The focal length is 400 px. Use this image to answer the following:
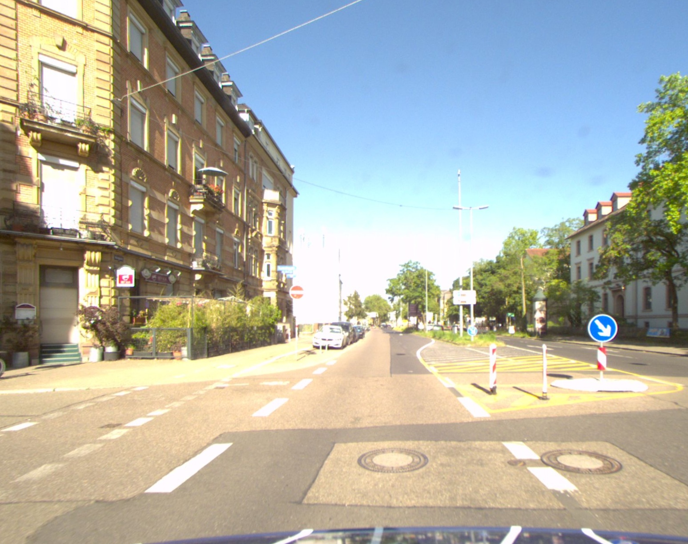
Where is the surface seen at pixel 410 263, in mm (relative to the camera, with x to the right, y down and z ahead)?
(11226, -1259, 66562)

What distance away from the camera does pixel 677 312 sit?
2739 centimetres

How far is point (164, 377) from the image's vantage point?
12391 millimetres

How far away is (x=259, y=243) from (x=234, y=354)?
1610cm

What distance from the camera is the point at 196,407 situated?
8.11 meters

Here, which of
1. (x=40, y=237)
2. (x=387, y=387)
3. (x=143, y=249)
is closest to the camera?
(x=387, y=387)

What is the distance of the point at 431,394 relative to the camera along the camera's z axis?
823 centimetres

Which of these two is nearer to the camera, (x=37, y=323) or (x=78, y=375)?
(x=78, y=375)

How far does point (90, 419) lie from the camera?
7.30 meters

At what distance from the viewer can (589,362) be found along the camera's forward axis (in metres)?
13.6

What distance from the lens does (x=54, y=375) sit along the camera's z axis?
42.5ft

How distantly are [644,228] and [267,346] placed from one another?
3045 cm

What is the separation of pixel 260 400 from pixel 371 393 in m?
2.38

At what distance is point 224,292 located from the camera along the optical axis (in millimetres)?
27559

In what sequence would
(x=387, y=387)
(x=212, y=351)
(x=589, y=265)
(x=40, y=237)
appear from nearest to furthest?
(x=387, y=387), (x=40, y=237), (x=212, y=351), (x=589, y=265)

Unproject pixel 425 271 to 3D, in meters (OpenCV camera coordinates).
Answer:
(11.51, 0.08, 55.72)

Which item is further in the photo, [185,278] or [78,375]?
[185,278]

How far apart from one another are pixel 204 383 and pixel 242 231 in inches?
803

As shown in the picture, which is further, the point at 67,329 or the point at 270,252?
the point at 270,252

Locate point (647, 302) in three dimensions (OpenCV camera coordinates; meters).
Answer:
(30.55, 3.03, 37.94)

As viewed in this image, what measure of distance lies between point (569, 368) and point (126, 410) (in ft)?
39.2

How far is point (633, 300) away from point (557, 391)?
1586 inches

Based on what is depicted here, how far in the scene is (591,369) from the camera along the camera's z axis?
1176cm
